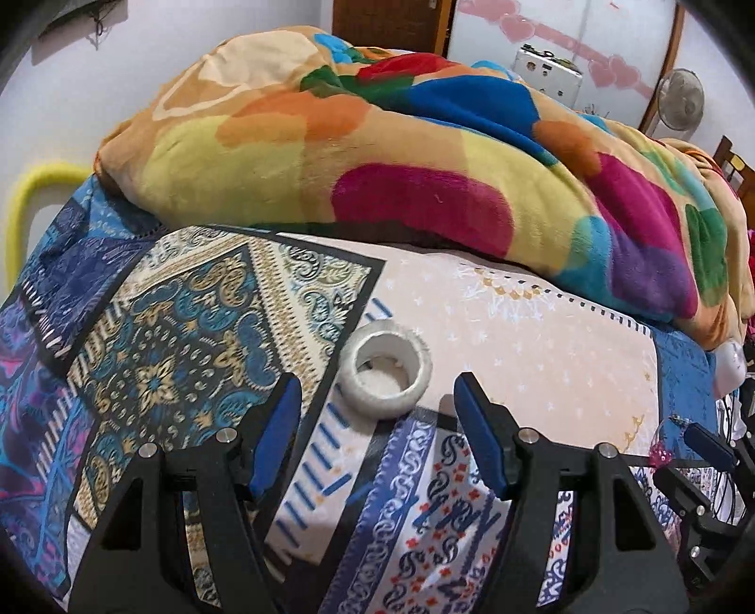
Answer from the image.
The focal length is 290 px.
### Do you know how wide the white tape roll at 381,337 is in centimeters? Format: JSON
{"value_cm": 4}

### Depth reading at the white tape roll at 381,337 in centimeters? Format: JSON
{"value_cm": 12}

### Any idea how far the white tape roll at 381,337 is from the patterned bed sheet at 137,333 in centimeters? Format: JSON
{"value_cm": 15}

